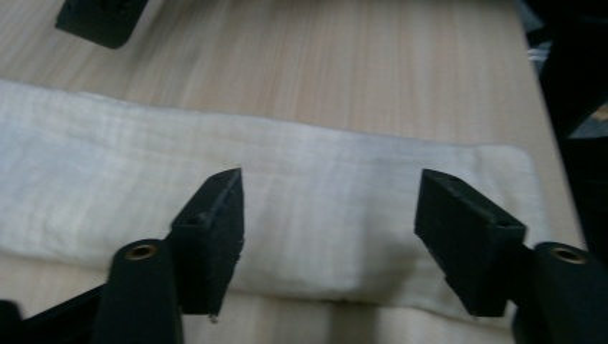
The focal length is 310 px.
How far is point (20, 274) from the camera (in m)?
0.123
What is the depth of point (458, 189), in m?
0.084
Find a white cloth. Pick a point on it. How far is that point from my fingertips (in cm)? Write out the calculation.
Where the fingertips would meet: pixel (330, 192), depth ≈ 11.4 cm
White cloth: pixel (108, 161), depth ≈ 14.8 cm
Forward = object depth − fingertip depth = 14.8 − 11.4 = 3.4 cm
Right of the fingertips ≈ -10.3 cm
Down from the fingertips ≈ -1.3 cm
Total distance = √(forward² + right² + down²) = √(3.4² + (-10.3)² + (-1.3)²) = 10.9 cm
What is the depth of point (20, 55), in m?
0.179
